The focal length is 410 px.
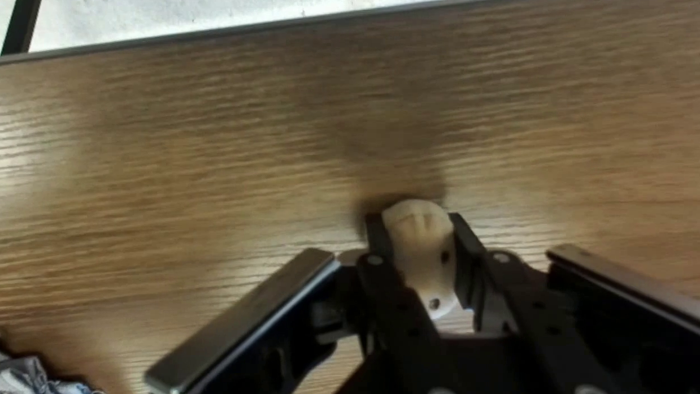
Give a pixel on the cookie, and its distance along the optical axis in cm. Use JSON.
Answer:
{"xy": [419, 248], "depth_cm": 13.8}

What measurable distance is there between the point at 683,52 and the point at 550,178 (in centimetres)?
6.0

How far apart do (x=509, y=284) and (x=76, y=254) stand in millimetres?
172

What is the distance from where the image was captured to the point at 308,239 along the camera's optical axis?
0.178m

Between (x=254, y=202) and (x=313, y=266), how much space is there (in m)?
0.057

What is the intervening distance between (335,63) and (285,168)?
0.044 m

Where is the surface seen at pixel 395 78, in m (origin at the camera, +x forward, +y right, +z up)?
(0.144, 0.016, 0.041)

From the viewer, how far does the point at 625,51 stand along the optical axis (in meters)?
0.143

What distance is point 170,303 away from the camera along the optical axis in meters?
0.194

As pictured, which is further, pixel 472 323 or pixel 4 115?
pixel 4 115

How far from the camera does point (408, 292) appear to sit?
10.3cm

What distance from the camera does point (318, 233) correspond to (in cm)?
17.7

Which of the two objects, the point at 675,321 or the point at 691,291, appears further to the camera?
the point at 691,291

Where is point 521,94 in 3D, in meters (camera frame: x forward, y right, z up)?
(0.149, 0.061, 0.037)

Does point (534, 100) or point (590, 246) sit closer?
point (534, 100)

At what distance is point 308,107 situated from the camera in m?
0.148

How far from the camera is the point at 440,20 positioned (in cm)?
13.6

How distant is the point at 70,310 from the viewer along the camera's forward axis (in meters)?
0.192
